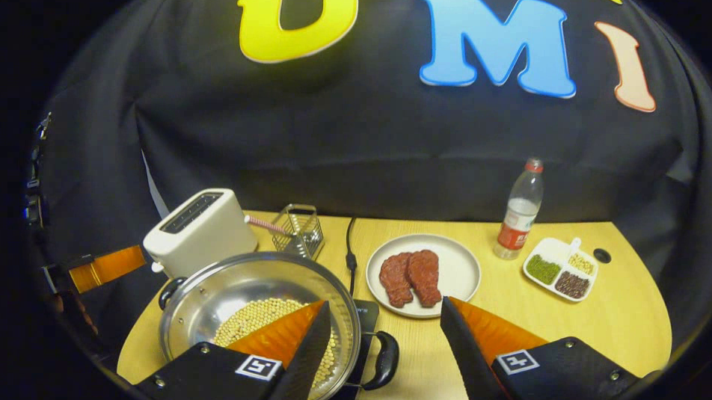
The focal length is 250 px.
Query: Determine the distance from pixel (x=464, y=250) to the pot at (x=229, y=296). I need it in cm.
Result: I'd say 41.9 centimetres.
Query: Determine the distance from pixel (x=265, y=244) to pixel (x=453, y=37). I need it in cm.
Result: I'd say 63.5 centimetres.
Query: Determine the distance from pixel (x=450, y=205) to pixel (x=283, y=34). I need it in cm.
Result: I'd say 56.8 centimetres.
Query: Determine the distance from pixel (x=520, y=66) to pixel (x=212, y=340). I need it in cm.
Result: I'd say 73.4 centimetres.
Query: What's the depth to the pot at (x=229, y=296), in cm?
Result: Somewhere near 28.9 centimetres.
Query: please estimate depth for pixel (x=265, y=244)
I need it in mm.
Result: The camera is 514 millimetres from pixel (x=265, y=244).
